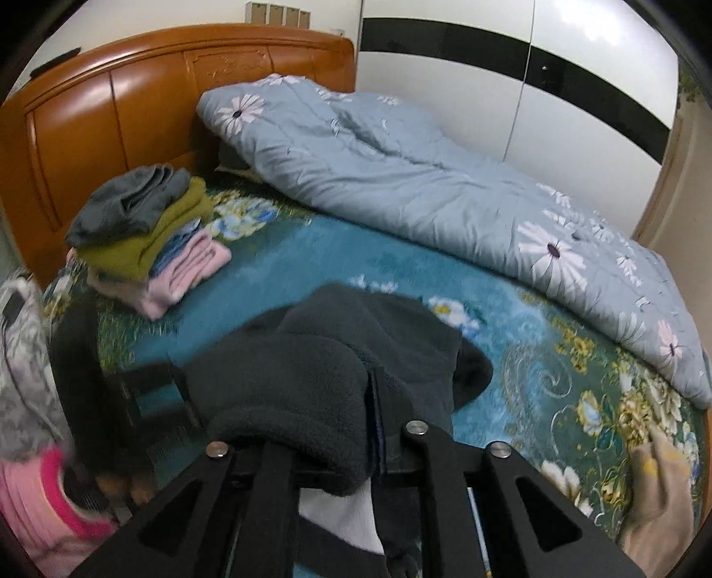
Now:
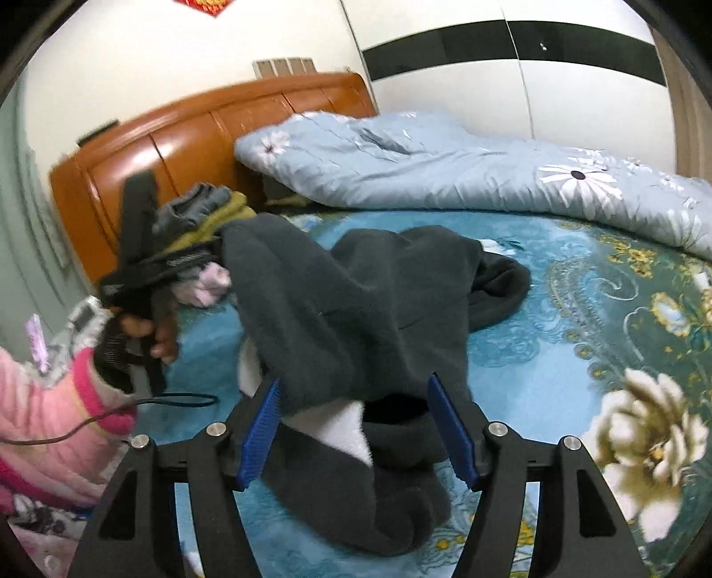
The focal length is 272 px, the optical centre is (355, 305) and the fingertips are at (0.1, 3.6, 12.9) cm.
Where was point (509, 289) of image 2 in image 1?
[473, 379]
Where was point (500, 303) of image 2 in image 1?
[464, 391]
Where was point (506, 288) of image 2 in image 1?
[471, 378]
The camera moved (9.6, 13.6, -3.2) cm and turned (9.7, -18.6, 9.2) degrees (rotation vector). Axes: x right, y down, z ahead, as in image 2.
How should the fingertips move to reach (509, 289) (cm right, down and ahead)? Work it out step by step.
Match in image 1: (473, 379)
Lens distortion: too large to triangulate
Depth ≈ 27.6 cm
Right of the camera ≈ 17.7 cm
Down from the camera ≈ -1.8 cm
From the fingertips = (right, down, depth) − fingertips = (17.7, -1.8, 27.6) − (0.1, 3.6, 12.9) = (17.6, -5.4, 14.7) cm
If I closed now, would that point be between the fingertips? no
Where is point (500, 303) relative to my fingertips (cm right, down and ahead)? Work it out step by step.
Match in image 1: (464, 391)
Lens distortion: too large to triangulate
Depth ≈ 26.4 cm
Right of the camera ≈ 15.7 cm
Down from the camera ≈ -0.1 cm
From the fingertips = (right, down, depth) − fingertips = (15.7, -0.1, 26.4) − (0.1, 3.6, 12.9) = (15.6, -3.7, 13.5) cm
If I closed now, would that point be between the fingertips? no
